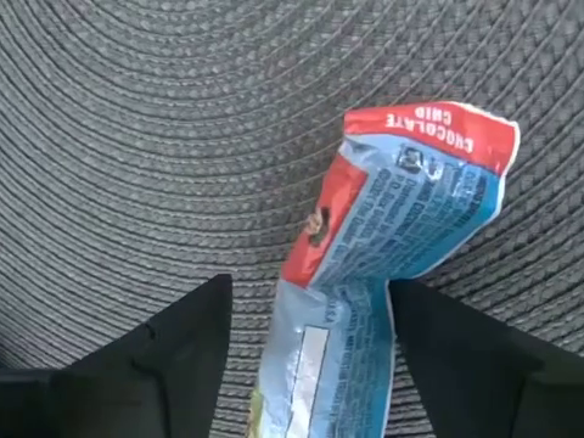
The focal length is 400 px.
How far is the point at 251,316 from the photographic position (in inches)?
4.70

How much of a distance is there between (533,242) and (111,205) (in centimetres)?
11.7

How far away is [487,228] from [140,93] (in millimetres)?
98

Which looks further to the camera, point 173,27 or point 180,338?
point 173,27

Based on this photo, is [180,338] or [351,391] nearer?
[180,338]

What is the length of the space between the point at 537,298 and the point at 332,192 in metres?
0.059

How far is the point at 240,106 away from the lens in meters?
0.104

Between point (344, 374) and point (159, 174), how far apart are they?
0.074 metres

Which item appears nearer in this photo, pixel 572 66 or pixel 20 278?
pixel 572 66

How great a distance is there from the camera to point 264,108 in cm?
10.3

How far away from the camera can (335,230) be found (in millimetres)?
86

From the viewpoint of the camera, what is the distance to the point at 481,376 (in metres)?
0.070

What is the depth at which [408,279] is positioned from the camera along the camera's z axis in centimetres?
10.1

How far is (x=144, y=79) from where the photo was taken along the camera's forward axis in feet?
0.354

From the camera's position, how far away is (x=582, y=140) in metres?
0.088

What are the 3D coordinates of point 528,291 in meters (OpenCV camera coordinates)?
(0.058, 0.018, 0.099)

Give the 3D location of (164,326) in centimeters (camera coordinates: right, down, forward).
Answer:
(-2.4, 2.0, 7.2)

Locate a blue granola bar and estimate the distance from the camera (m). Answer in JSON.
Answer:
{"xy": [375, 231], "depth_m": 0.086}
